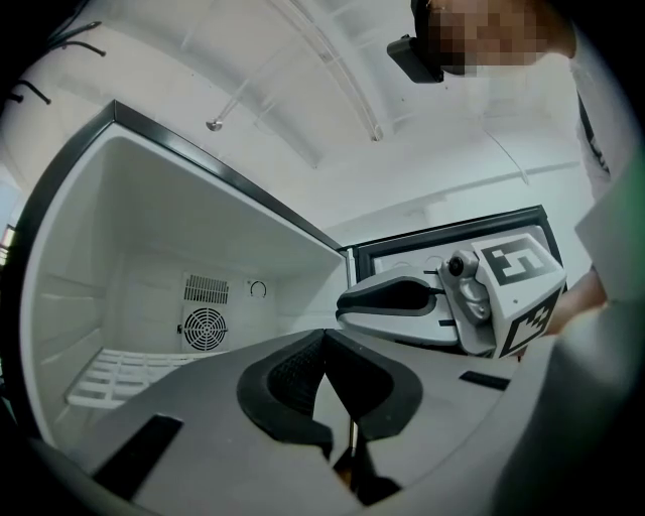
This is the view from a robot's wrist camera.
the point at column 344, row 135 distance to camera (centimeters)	233.1
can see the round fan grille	Yes.
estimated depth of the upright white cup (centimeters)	Upright white cup not found.
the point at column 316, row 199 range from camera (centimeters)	287.6
